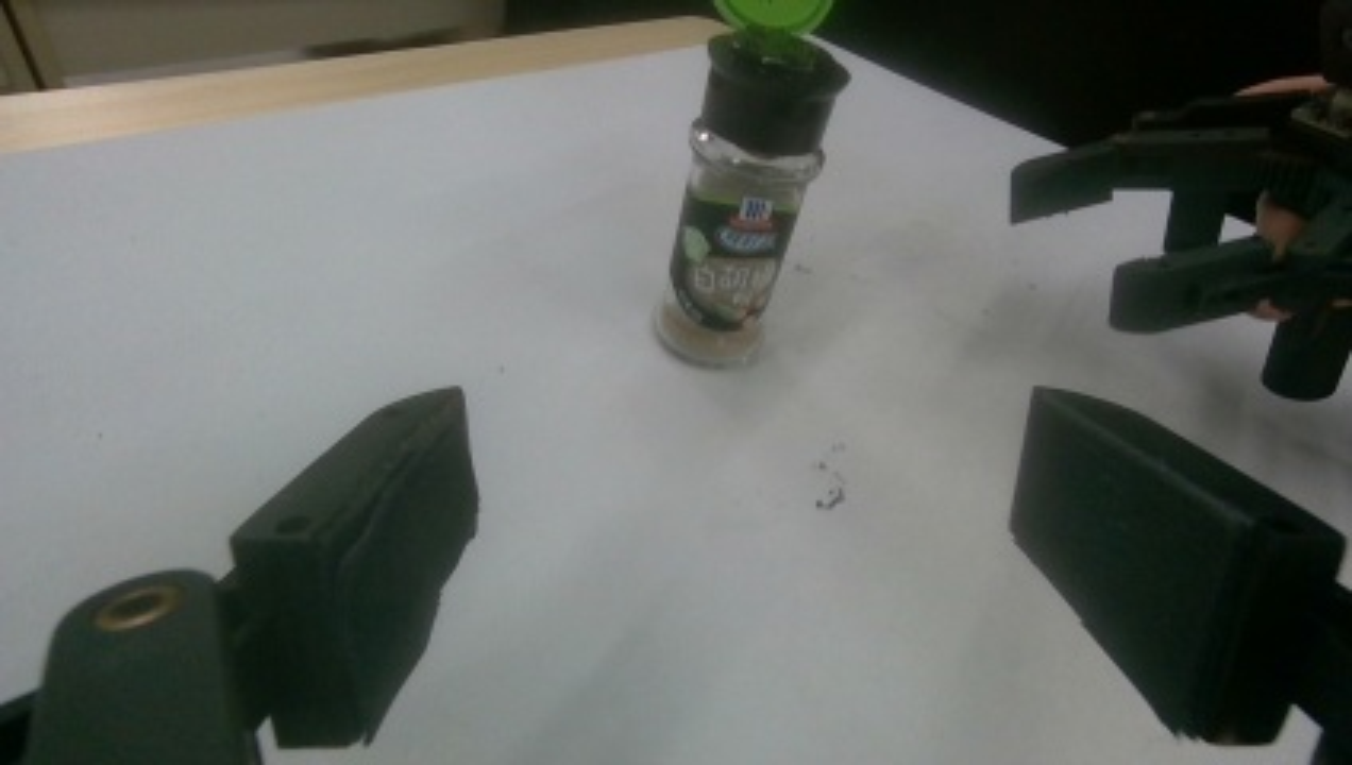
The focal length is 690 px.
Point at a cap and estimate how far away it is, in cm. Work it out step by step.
Position in the image: (776, 81)
Edges: (712, 74), (830, 113)
Size in the image = √((830 − 712)² + (113 − 74)²) = 124 px
Physical size ≈ 3.5 cm
Depth = focal length × physical size ÷ size in the image = 690 × 3.5 ÷ 124 = 19.5 cm
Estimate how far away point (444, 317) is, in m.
0.244
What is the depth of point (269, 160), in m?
0.294
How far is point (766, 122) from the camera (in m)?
0.190
